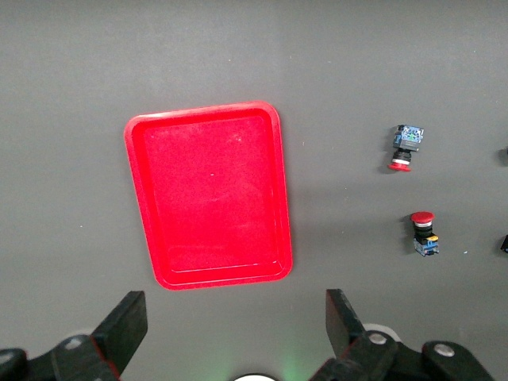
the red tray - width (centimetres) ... 26.6
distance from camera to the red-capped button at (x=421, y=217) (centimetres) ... 56.6
